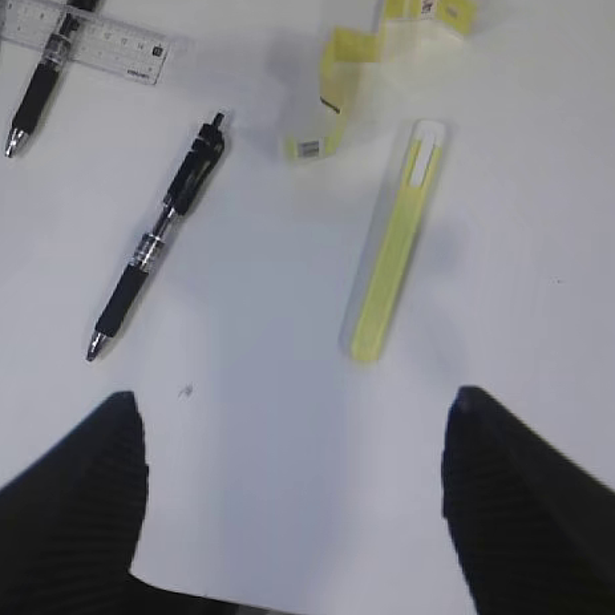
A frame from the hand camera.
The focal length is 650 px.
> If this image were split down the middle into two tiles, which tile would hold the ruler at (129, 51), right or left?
Left
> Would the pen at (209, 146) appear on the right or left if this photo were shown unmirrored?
Left
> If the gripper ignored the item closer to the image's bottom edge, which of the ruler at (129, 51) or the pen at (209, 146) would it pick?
The ruler
